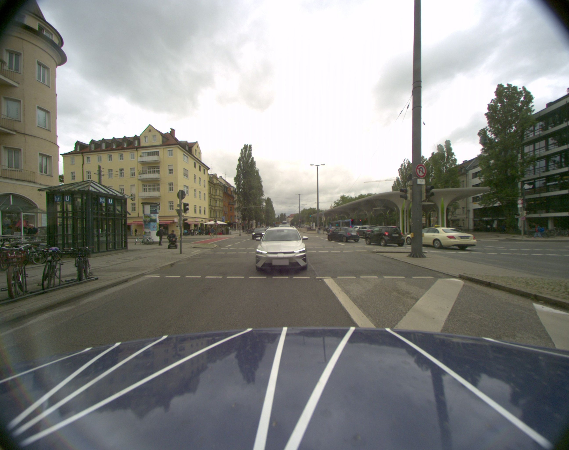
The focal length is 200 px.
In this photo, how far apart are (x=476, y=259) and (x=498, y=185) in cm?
4446

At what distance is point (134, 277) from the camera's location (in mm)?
7053

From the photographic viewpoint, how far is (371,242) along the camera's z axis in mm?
16080

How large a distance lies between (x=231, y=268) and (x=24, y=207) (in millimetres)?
19363

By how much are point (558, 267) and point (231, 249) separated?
53.4 ft

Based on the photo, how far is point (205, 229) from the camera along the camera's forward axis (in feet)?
151

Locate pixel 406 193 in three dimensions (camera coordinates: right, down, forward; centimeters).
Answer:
(527, -148, 875)

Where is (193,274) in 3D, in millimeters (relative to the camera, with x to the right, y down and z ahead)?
(-3391, 1738, 7327)

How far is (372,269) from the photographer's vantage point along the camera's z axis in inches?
293

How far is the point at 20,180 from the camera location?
50.0ft

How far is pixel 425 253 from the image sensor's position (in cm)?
1124

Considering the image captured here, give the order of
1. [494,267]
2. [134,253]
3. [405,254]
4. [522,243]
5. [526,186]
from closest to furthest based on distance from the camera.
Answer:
[494,267] → [405,254] → [134,253] → [522,243] → [526,186]

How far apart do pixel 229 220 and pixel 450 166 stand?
2751 inches

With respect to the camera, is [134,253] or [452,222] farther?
[452,222]

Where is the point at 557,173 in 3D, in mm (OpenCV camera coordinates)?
(45244, -8961, 33313)

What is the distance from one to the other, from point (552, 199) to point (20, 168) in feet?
242

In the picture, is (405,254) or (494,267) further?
(405,254)

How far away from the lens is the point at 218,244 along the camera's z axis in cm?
2055

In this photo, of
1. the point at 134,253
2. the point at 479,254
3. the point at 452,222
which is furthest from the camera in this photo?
the point at 452,222

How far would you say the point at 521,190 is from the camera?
132ft

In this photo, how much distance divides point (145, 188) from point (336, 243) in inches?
1580

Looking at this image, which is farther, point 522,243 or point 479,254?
point 522,243

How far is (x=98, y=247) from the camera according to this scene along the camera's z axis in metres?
10.7
